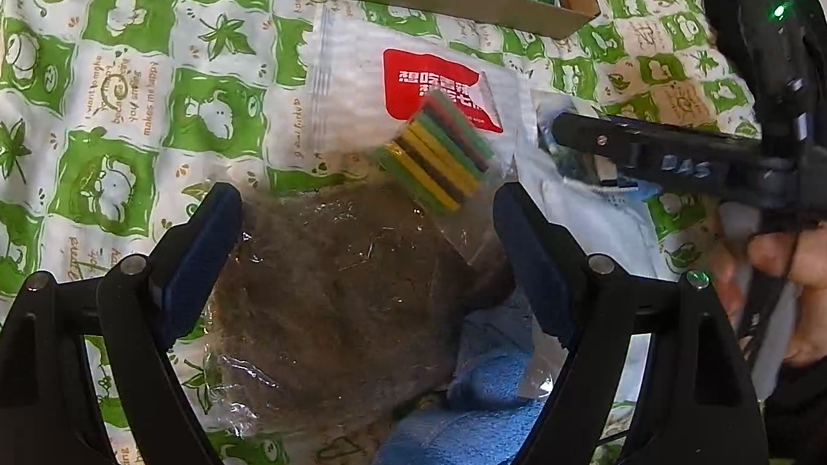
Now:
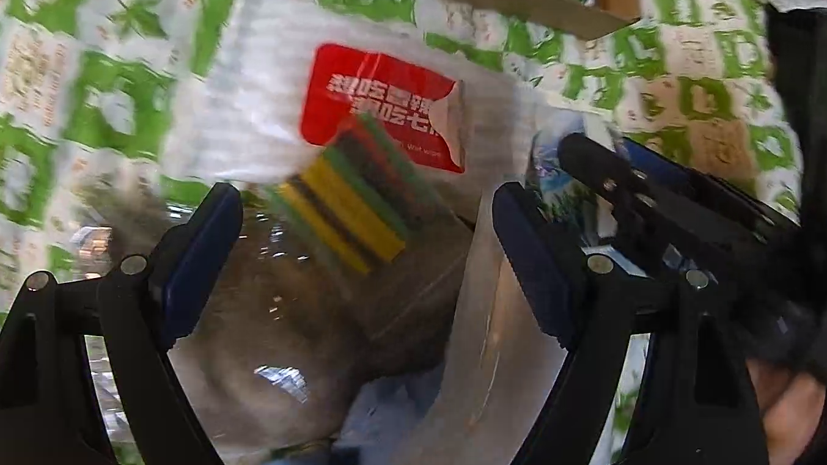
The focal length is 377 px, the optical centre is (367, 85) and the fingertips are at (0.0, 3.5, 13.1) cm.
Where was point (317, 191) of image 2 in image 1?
[416, 149]
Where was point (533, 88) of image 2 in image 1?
[529, 79]
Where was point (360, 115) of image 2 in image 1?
[429, 94]
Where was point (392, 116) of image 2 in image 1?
[447, 96]
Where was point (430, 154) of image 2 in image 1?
[478, 121]
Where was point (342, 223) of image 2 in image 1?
[437, 170]
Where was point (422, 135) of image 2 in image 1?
[469, 108]
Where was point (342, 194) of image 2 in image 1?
[434, 148]
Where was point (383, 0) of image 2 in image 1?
[414, 19]
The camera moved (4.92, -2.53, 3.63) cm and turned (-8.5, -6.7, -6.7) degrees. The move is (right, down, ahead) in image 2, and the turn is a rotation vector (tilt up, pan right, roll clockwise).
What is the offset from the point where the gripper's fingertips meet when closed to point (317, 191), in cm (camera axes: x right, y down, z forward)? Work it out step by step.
Same point in image 1: (416, 149)
Lens distortion: small
With the camera's turn undone = (416, 149) rotated by (8.5, 6.7, 6.7) degrees = (456, 101)
Shift in x = 456 - 317 = 139 px
Pixels from centre = 456 - 367 = 89 px
Depth = (focal length × move right - pixels from centre × move ahead) / shift = (377 × 4.92 - 89 × 3.63) / 139 = (1854.84 - 323.07) / 139 = 1531.77 / 139 = 11.0 cm
Right of the camera = (x - centre x) × depth / focal length = (317 - 367) × 11.0 / 377 = -1.5 cm
Down from the camera = (y - centre y) × depth / focal length = (191 - 85) × 11.0 / 377 = 3.1 cm
From the fingertips = (right, down, depth) - fingertips = (-1.5, 3.1, 11.0) - (0.0, 3.5, 13.1) = (-1.5, -0.4, -2.1) cm
Between the fingers? yes
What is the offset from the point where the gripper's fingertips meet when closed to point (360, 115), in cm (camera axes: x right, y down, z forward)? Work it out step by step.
Same point in image 1: (429, 94)
Lens distortion: small
With the camera's turn undone = (429, 94) rotated by (8.5, 6.7, 6.7) degrees = (478, 47)
Shift in x = 478 - 360 = 118 px
Pixels from centre = 478 - 367 = 111 px
Depth = (focal length × move right - pixels from centre × move ahead) / shift = (377 × 4.92 - 111 × 3.63) / 118 = (1854.84 - 402.93) / 118 = 1451.91 / 118 = 12.3 cm
Right of the camera = (x - centre x) × depth / focal length = (360 - 367) × 12.3 / 377 = -0.2 cm
Down from the camera = (y - centre y) × depth / focal length = (115 - 85) × 12.3 / 377 = 1.0 cm
From the fingertips = (right, down, depth) - fingertips = (-0.2, 1.0, 12.3) - (0.0, 3.5, 13.1) = (-0.2, -2.5, -0.8) cm
Between the fingers? no
